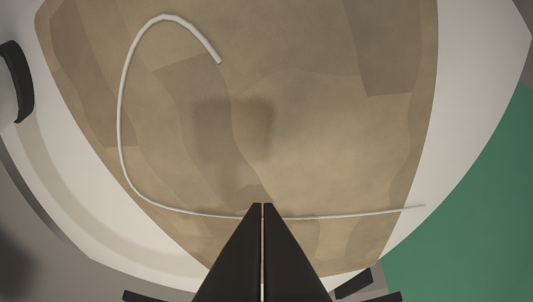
Compute the depth of pixel [334, 22] in camera coordinates.
Answer:
About 9.1 cm.
How far is pixel [163, 153] beyond where the jaws currently end, along the gripper axis?
Answer:
About 4.1 cm.
How much does the wrist need to advance for the fingertips to be even with pixel [450, 9]?
Answer:
About 3.3 cm.
Whether pixel [450, 9] is to the gripper's right. Reply YES or NO.
Answer:
YES.
